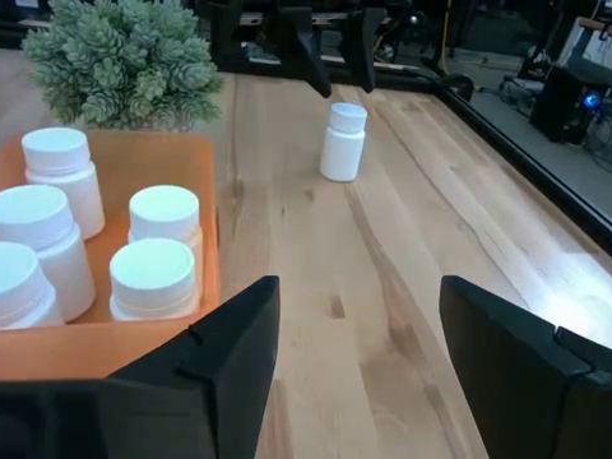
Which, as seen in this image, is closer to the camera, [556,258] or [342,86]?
[556,258]

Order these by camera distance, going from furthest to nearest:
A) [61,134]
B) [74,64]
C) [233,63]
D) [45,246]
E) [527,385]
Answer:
[233,63]
[74,64]
[61,134]
[45,246]
[527,385]

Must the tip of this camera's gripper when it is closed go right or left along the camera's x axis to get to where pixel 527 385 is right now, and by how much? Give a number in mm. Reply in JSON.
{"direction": "right", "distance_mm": 21}

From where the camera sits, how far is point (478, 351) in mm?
84

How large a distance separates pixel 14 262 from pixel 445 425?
0.728 ft

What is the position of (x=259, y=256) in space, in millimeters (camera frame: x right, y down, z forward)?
(-34, 21, 315)

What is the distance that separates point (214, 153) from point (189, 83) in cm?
10.8

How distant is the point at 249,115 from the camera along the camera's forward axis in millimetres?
541

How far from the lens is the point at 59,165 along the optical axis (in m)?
0.27

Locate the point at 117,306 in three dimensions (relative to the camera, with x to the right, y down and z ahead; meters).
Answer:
(-0.082, 0.034, 0.186)

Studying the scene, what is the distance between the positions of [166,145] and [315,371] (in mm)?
194

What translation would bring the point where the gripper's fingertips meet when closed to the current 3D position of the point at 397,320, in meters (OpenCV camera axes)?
(0.045, 0.043, 0.170)

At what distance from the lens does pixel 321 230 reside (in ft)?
1.16

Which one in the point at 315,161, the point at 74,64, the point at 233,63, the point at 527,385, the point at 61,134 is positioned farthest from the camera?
the point at 233,63

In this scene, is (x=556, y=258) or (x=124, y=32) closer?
(x=124, y=32)

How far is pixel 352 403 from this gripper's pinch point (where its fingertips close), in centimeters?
14.0

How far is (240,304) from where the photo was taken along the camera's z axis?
0.09 metres

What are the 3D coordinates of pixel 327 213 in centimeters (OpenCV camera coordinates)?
(2.0, -1.4, 37.5)

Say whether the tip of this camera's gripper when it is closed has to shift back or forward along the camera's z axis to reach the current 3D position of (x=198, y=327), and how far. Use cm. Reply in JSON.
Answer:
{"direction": "back", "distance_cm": 3.2}

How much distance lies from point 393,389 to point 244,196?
218 mm

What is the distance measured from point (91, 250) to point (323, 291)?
0.538ft

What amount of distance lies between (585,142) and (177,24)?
3.75 m

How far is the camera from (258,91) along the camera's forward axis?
61.9 centimetres

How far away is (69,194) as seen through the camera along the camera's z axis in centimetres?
27.9

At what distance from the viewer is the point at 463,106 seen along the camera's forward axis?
0.65m

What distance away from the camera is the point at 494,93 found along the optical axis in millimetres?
3984

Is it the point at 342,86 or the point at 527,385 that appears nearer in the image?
the point at 527,385
